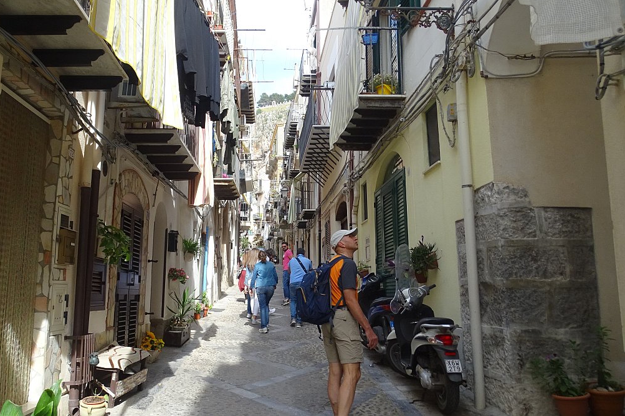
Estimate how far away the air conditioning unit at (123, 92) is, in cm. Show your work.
Edges: (111, 92), (139, 92)
Physical size ≈ 36.3 cm
Size in the image = 139 - 111 = 28 px
Focal length ≈ 500 px
Depth = focal length * physical size / size in the image = 500 * 36.3 / 28 = 648.2 cm
